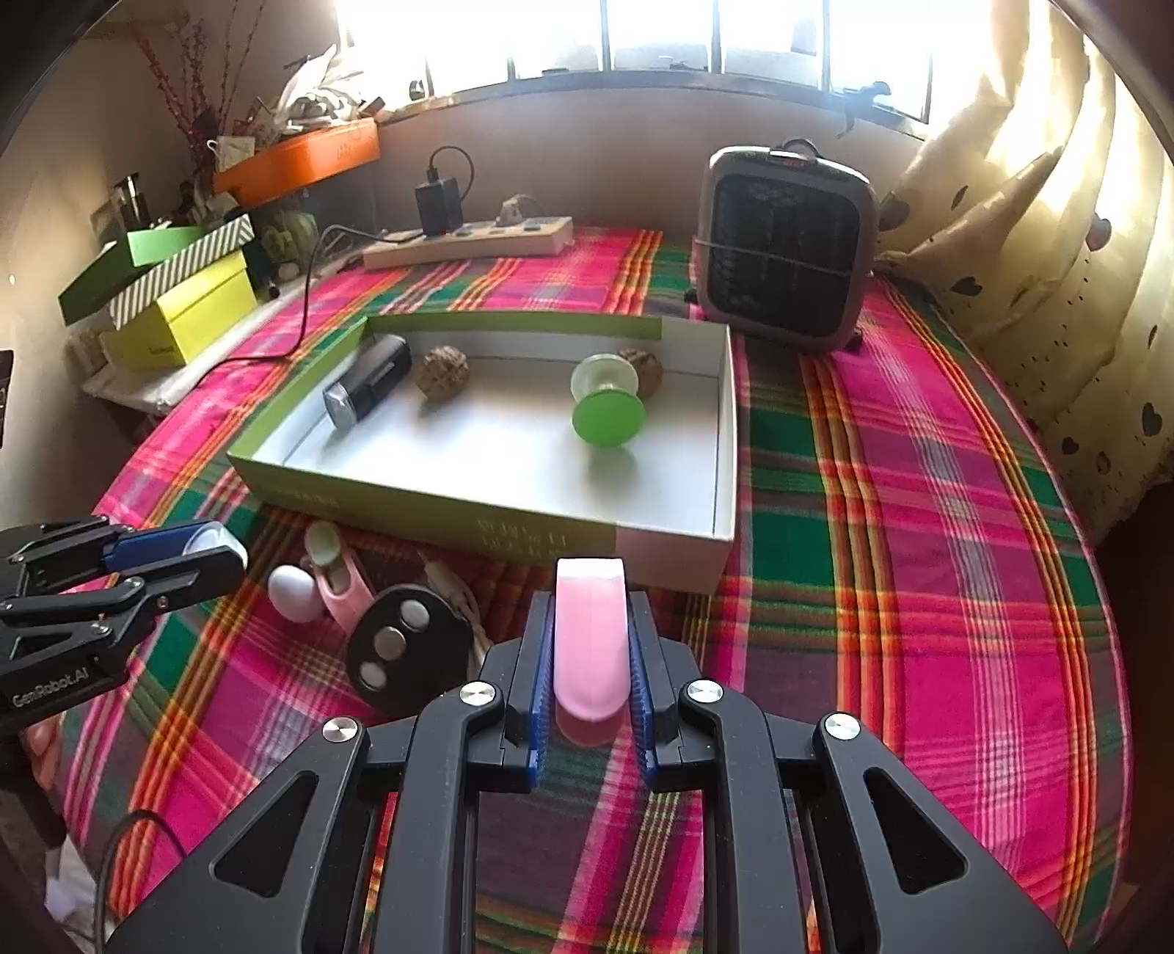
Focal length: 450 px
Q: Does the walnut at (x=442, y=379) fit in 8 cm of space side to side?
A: yep
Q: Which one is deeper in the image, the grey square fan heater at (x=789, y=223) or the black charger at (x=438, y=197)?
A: the black charger
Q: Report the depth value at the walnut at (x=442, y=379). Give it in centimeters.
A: 23.7 cm
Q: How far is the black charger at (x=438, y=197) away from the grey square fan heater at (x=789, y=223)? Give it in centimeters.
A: 38.6 cm
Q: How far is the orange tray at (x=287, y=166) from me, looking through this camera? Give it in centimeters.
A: 38.3 cm
